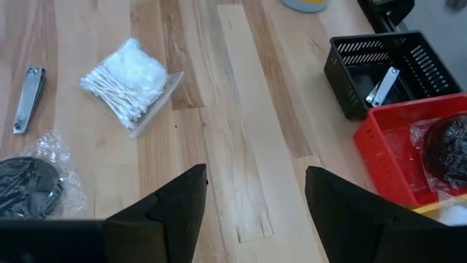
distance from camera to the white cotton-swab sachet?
27.8cm
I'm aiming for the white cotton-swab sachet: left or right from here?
left
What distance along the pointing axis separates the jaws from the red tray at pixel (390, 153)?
13.0cm
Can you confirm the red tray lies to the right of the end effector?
yes
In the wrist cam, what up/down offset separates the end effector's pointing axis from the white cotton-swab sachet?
1.4cm up
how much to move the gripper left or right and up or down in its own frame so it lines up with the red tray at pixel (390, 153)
15.4cm right; 5.2cm down
